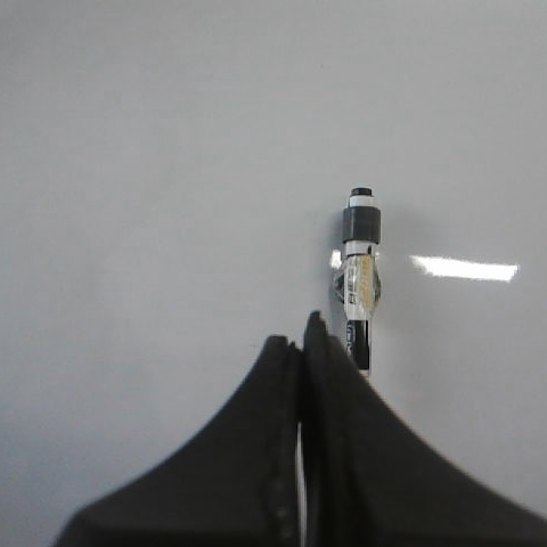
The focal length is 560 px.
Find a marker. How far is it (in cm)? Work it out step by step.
Location: (358, 268)
Opposite edges: (334, 279), (380, 279)
Apparent span = 380 - 334 = 46 px
Actual span ≈ 2.8 cm
Depth = focal length · actual span / apparent span = 560 · 2.8 / 46 = 34.1 cm
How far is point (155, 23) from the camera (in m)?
0.38
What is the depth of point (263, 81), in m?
0.37
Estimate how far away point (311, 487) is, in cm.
10.8
